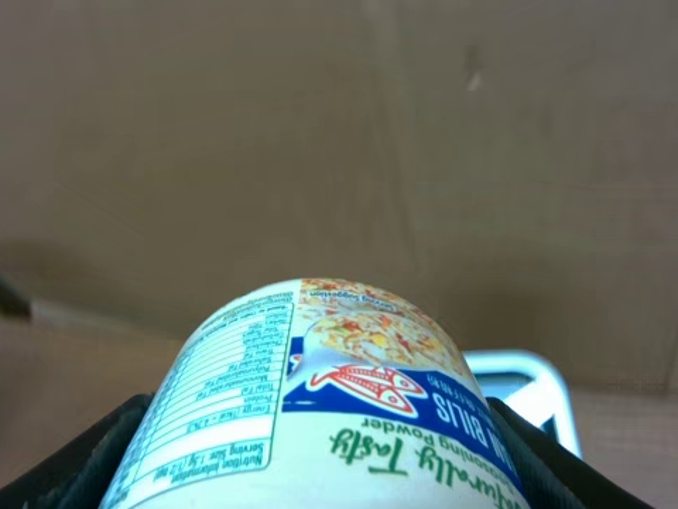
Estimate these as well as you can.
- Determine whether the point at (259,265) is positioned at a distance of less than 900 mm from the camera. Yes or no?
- yes
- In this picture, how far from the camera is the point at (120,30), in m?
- approximately 0.257 m
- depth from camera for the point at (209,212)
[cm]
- approximately 33.3 cm
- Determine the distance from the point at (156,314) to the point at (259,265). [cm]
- approximately 18.6 cm
